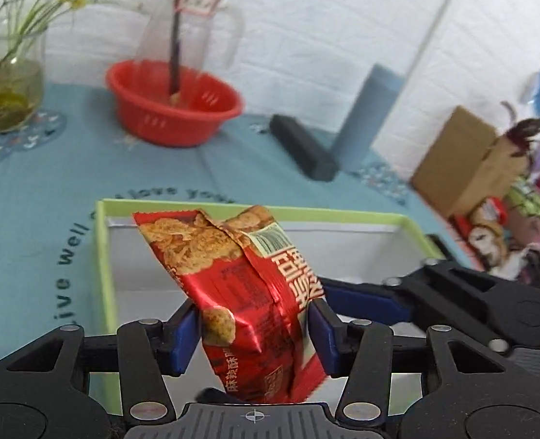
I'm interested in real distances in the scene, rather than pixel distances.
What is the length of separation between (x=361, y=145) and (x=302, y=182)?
146mm

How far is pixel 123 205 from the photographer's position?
0.676 ft

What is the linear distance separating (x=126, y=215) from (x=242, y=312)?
11.7 cm

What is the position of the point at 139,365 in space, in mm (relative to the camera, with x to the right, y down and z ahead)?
(-30, 34, 75)

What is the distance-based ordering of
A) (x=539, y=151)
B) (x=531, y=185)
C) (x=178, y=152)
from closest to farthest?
(x=178, y=152) → (x=531, y=185) → (x=539, y=151)

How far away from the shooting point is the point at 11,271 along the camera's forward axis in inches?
8.88

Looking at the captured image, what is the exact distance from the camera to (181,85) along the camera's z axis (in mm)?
463

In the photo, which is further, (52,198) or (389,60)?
(389,60)

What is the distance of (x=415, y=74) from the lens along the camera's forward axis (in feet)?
2.253

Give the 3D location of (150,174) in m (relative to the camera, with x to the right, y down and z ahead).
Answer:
(-0.134, -0.050, 0.388)

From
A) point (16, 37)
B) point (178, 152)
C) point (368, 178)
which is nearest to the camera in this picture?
point (16, 37)

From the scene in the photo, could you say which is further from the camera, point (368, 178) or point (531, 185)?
point (531, 185)

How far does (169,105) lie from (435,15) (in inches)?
22.15

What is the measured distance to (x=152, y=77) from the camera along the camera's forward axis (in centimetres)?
44.1

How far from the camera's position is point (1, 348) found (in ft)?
0.591

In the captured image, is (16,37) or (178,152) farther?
(178,152)

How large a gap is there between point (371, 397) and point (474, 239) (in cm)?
86.9

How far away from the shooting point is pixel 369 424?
0.189ft

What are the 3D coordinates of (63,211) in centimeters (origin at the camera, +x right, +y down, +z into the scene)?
(-18.8, -0.8, 29.3)

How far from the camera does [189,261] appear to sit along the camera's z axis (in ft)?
0.445

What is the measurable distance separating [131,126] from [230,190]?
15.2 cm

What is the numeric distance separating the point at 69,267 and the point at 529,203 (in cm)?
117.0

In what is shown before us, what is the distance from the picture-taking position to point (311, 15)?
1.760ft
